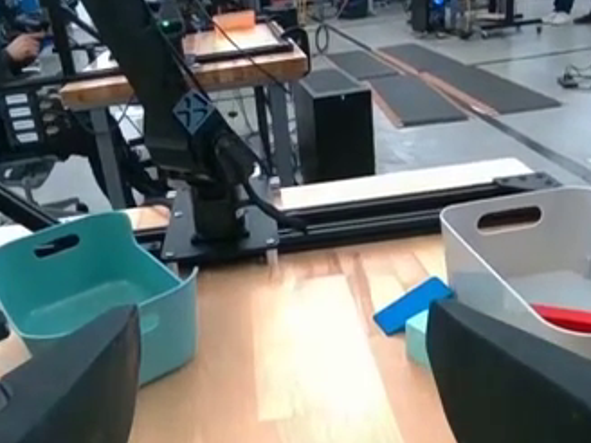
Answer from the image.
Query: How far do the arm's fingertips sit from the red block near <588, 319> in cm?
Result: 39.9 cm.
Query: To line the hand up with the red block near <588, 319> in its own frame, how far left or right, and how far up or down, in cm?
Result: 24.3 cm right, 15.7 cm down.
